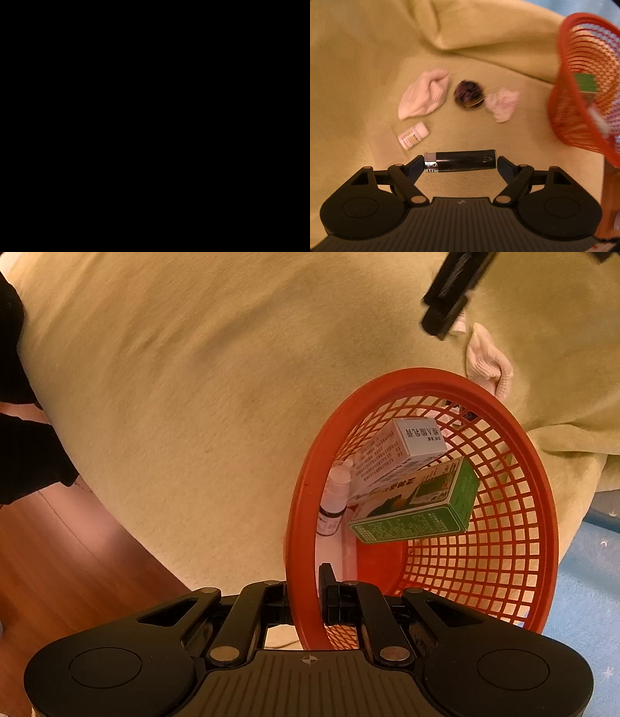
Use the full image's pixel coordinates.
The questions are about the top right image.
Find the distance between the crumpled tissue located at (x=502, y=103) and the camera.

0.237 meters

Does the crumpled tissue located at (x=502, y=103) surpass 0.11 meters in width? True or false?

false

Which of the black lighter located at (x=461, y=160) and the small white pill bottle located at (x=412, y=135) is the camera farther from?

the small white pill bottle

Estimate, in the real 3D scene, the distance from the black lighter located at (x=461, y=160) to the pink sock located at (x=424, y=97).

0.127 meters

